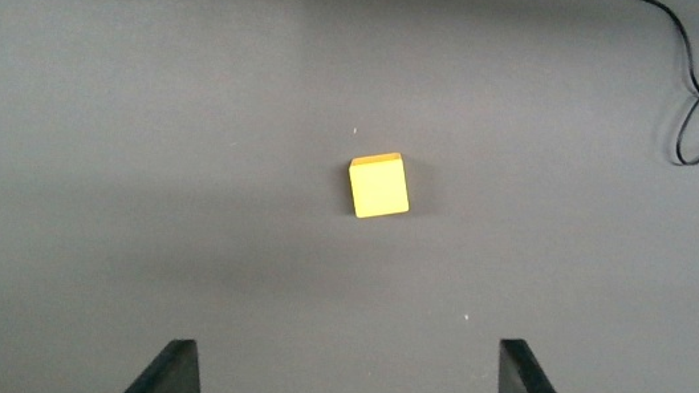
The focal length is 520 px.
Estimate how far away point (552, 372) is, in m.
0.573
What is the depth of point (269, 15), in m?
0.509
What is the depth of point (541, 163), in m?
0.533
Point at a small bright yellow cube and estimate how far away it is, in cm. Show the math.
Location: (378, 186)
Endpoints: (374, 155), (382, 214)
Span in pixels = sqrt((382 - 374)^2 + (214 - 155)^2) = 60 px
Real span ≈ 5.8 cm
Distance = focal length * real span / span in pixels = 520 * 5.8 / 60 = 50.3 cm
